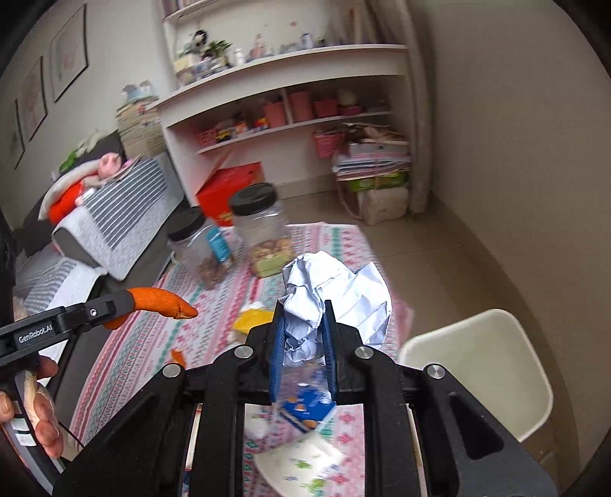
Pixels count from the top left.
Along the camera's viewing axis, the spot at [251, 197] is 406 millimetres out.
As for the spot at [174, 237] and the spot at [114, 224], the farther away is the spot at [114, 224].
The spot at [425, 142] sits 757 millimetres from the camera.
The distance between the camera and the spot at [466, 162] comes out to 643 millimetres.
The spot at [492, 359] lies at roughly 295 millimetres from the camera.
The spot at [414, 90] sits 652 millimetres from the camera.
